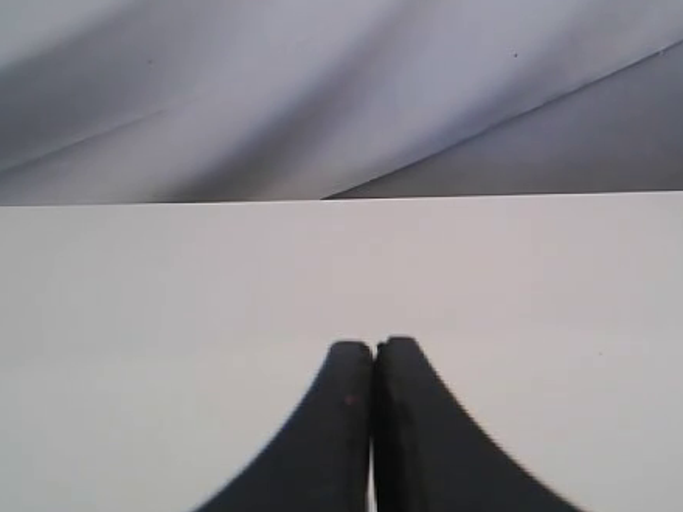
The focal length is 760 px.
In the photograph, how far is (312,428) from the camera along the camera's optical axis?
8.8 centimetres

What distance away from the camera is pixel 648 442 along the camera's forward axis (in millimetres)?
408

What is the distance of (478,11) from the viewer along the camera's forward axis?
2.791 feet

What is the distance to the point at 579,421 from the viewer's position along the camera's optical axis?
1.395 ft

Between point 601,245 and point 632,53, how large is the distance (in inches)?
14.73

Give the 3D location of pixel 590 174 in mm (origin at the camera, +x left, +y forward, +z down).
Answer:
(-310, 938, -101)

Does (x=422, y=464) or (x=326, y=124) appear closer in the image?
(x=422, y=464)

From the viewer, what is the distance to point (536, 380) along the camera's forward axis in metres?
0.457

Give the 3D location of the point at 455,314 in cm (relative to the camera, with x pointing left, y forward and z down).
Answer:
(-7.9, 52.6, 4.0)

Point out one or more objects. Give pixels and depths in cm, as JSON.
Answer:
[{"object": "bare table", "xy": [107, 287], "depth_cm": 58.0}]

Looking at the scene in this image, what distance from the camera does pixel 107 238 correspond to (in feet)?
2.150

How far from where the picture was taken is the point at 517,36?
86.2cm

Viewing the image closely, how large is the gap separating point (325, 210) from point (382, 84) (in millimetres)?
264

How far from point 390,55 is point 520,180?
22.8 cm

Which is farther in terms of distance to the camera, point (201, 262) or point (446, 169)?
point (446, 169)

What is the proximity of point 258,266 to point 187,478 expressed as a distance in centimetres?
22.3

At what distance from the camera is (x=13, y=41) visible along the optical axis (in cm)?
86.7

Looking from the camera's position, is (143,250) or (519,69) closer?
(143,250)
